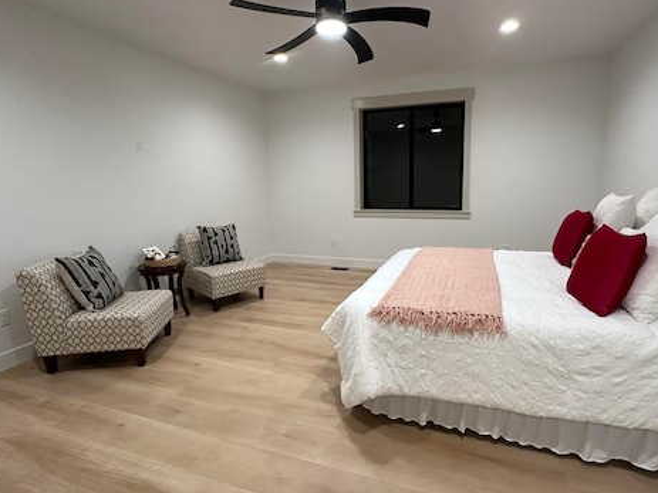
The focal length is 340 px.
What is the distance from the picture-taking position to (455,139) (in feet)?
14.6

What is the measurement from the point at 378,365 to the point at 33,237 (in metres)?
2.78

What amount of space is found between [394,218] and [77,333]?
366 centimetres

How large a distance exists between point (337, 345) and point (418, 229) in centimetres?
309

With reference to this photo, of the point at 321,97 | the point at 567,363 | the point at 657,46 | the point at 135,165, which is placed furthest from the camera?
the point at 321,97

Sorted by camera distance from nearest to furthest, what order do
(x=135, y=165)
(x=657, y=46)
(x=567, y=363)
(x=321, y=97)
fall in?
1. (x=567, y=363)
2. (x=657, y=46)
3. (x=135, y=165)
4. (x=321, y=97)

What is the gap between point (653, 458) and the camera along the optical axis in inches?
55.3

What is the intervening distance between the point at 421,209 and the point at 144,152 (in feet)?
11.1

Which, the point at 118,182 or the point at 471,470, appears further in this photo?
the point at 118,182

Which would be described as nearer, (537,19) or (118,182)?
(537,19)

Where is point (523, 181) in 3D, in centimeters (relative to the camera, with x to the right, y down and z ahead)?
(247, -83, 406)

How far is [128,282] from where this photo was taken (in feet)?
11.5

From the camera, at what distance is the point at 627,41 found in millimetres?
3019

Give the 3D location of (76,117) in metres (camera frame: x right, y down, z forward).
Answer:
(-2.09, -1.09, 2.97)

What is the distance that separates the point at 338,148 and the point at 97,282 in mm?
3378

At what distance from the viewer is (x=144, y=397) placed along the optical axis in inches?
86.8

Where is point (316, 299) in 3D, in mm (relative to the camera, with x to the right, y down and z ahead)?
(-118, 569, 3817)

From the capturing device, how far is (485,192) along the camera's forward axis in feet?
14.0

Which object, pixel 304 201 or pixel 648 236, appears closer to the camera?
pixel 648 236

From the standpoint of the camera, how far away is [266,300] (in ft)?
12.5

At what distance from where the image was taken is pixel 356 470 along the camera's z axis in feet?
5.10

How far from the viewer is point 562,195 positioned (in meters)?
3.92

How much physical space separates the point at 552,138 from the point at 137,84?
15.1 ft
